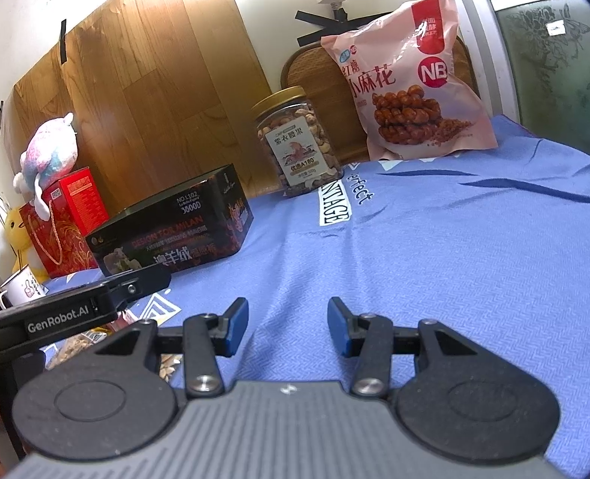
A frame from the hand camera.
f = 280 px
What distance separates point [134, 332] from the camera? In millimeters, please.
76
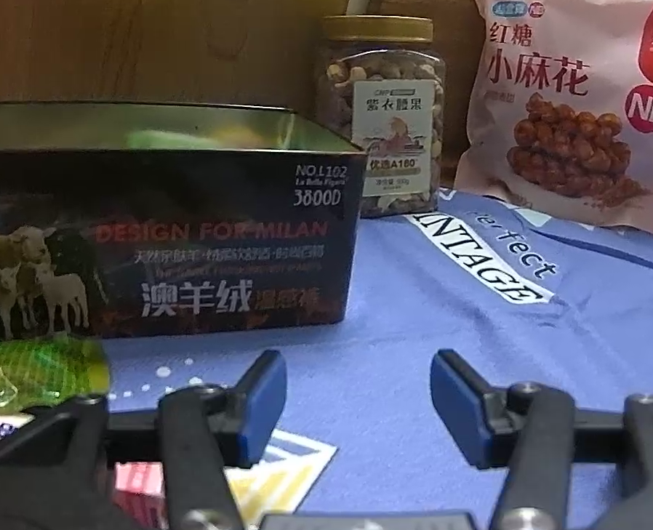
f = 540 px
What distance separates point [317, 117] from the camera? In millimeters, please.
423
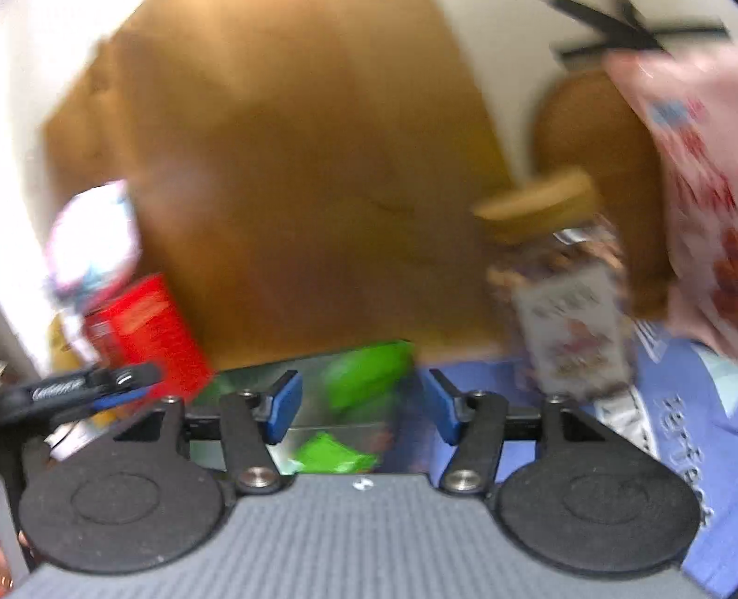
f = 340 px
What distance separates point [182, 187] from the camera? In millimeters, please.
360
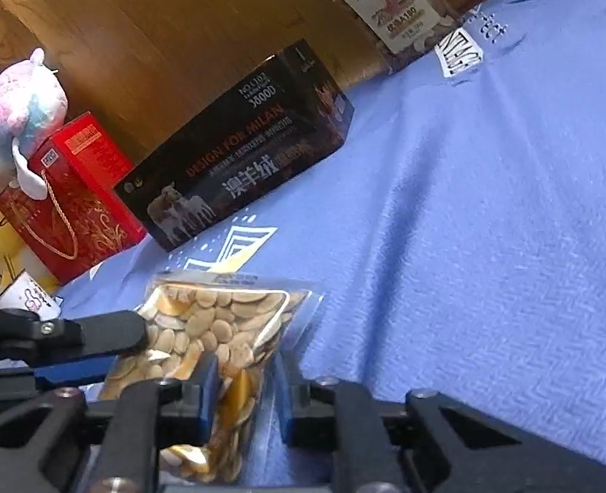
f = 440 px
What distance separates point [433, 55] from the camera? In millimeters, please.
358
